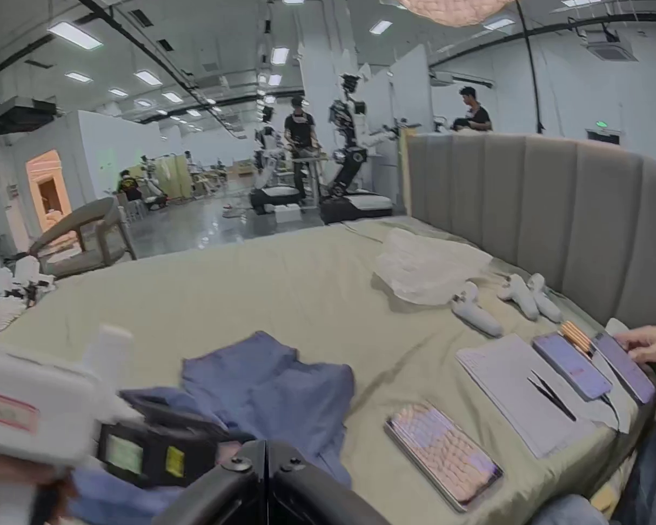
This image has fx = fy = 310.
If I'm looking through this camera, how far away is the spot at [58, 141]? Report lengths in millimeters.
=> About 4917 mm
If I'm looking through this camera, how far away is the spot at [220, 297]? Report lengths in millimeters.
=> About 706 mm
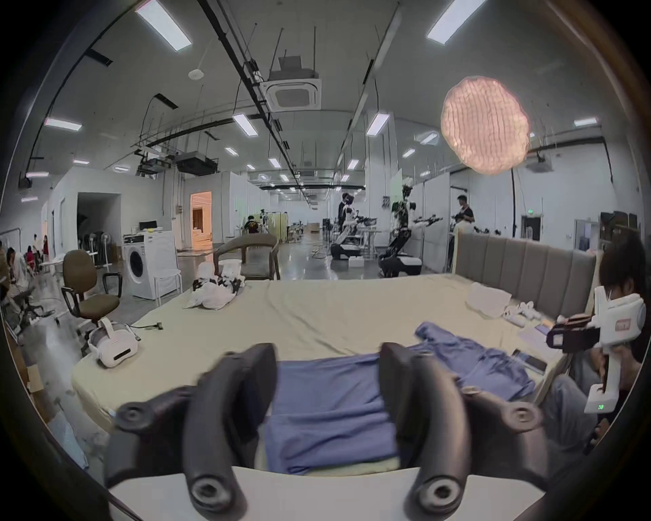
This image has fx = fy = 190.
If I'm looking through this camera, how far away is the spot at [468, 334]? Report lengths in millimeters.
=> About 551 mm
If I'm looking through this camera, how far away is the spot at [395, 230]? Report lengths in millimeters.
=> About 3041 mm
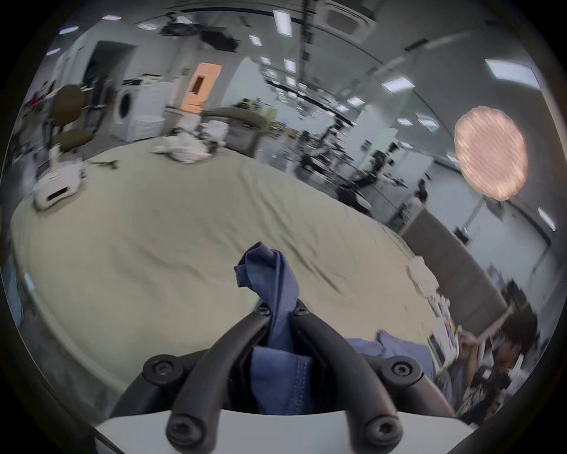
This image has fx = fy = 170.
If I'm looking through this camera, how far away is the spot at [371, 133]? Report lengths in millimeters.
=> About 4894 mm
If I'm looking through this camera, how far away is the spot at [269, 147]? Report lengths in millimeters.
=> About 4670 mm
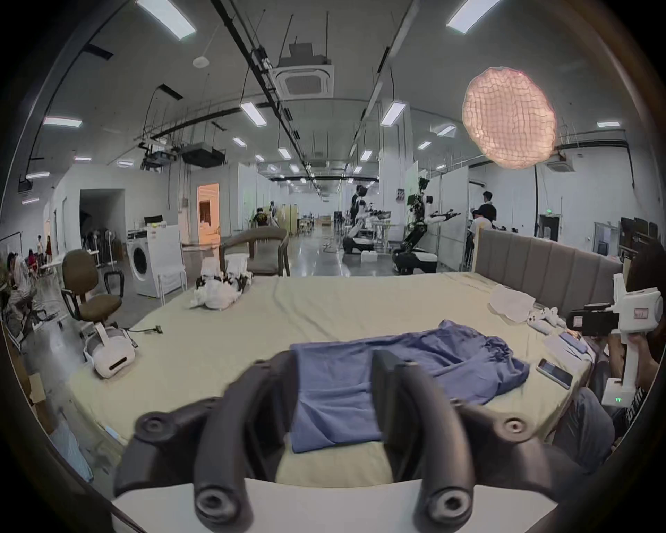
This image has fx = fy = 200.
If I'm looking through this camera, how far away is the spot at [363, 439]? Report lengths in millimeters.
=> About 262 mm
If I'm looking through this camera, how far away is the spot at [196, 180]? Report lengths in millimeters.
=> About 5858 mm
